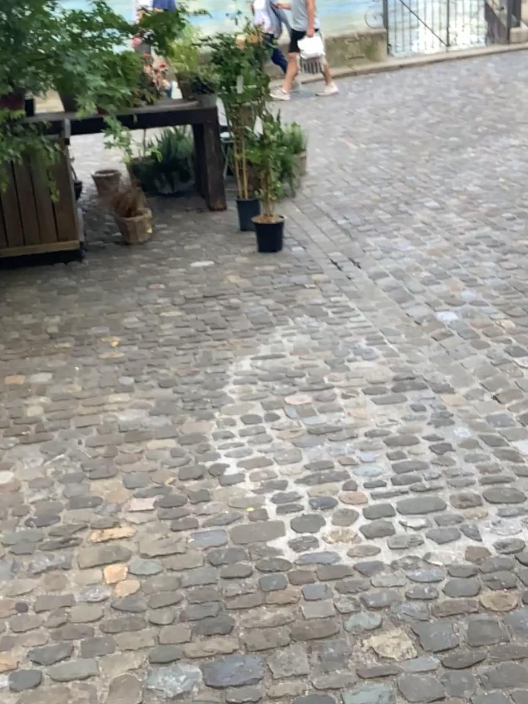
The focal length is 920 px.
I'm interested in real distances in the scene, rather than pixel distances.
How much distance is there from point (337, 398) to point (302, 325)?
0.85 m

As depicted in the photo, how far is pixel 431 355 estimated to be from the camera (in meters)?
3.98

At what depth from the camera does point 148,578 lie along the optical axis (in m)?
2.60

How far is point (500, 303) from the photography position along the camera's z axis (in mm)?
4482

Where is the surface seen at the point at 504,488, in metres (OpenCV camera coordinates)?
(0.76, 0.43, 2.94)

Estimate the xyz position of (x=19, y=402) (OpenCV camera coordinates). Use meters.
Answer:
(-1.01, 0.21, 3.78)

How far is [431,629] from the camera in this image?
233cm

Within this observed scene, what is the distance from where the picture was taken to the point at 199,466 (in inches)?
126

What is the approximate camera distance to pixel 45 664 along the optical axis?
2.27 metres

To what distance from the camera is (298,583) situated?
254cm

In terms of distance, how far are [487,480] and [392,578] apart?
0.63 metres

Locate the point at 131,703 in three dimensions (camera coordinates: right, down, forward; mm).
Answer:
(-306, 808, 2130)

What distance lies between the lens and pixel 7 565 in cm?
269

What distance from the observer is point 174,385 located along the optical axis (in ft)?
12.7
